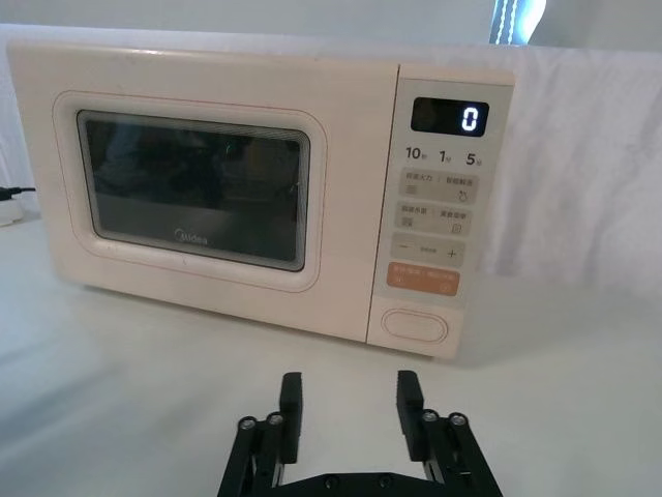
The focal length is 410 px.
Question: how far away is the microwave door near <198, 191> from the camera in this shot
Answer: 37.2 centimetres

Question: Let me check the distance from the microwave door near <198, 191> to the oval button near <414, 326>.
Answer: 23.0 centimetres

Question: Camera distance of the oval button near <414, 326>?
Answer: 36.1 centimetres

